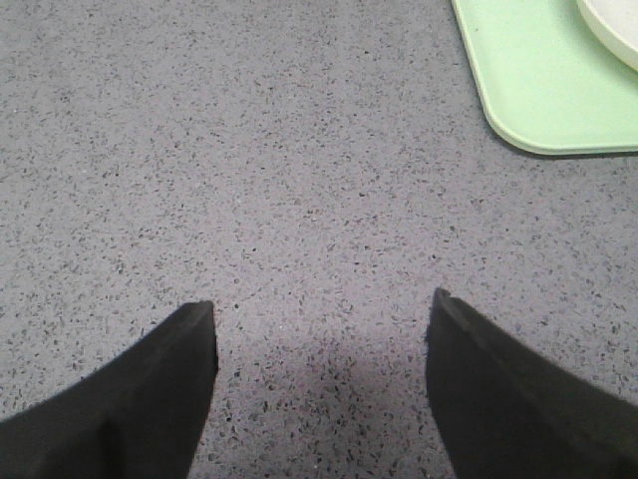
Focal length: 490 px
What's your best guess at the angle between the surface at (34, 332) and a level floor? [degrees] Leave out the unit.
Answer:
0
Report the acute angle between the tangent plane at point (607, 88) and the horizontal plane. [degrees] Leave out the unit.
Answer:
1
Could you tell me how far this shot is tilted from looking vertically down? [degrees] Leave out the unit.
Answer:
29
